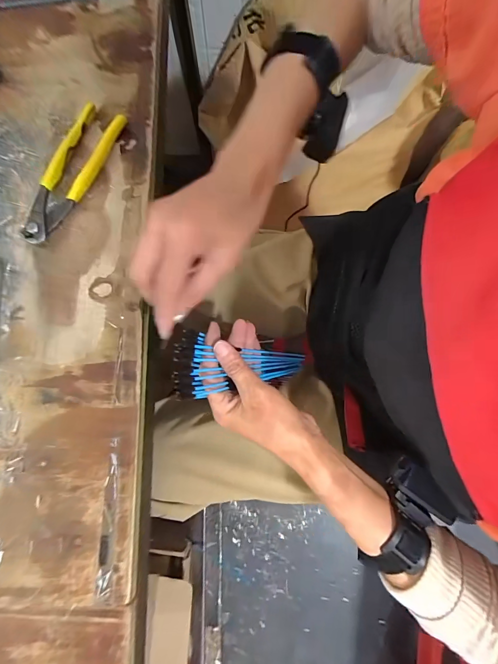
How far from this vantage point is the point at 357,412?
389 millimetres

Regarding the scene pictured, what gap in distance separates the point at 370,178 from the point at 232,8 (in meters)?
0.487

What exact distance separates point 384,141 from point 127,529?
0.926m

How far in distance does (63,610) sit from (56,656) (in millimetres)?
33

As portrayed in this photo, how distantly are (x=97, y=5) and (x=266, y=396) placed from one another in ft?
1.686

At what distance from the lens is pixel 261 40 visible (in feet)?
2.195

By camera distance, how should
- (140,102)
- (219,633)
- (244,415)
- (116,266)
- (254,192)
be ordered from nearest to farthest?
(254,192), (244,415), (116,266), (140,102), (219,633)

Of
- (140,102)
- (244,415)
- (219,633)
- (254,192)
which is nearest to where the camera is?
(254,192)

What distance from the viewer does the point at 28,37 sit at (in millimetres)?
381

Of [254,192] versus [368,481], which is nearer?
[254,192]

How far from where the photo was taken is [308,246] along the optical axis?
428 millimetres

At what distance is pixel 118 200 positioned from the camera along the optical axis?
1.105 ft

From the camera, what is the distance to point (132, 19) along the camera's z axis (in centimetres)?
38.5

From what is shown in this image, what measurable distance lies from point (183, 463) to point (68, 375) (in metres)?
0.155

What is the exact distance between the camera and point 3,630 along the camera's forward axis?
0.265 m

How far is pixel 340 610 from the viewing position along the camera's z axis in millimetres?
978

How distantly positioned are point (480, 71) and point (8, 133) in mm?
445

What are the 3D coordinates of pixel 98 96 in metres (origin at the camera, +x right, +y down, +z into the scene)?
(-0.172, -0.270, 0.365)

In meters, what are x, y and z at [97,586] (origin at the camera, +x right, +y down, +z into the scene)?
(-0.128, 0.215, 0.269)

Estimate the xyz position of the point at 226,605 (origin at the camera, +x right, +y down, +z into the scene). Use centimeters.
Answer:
(-6.9, 83.4, 97.0)

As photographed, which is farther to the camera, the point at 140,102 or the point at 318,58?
the point at 140,102

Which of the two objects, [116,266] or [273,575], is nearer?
[116,266]

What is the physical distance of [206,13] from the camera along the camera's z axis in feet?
2.302
